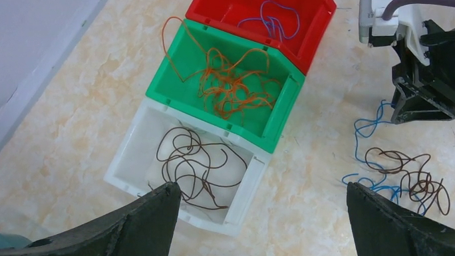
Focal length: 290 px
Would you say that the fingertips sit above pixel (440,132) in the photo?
no
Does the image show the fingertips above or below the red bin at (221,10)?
below
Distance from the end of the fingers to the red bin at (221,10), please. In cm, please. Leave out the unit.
39.6
